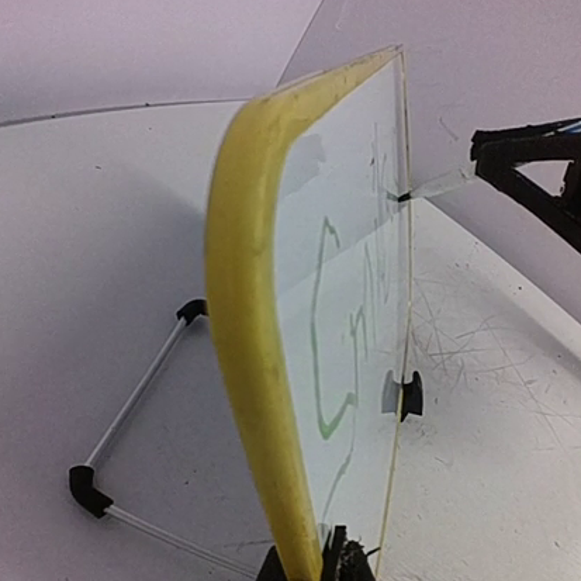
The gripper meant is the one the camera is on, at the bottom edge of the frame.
The in-plane displacement between the gripper axis and the whiteboard seen at (249, 353) amounts to 0.3 inches left and 2.4 inches up.
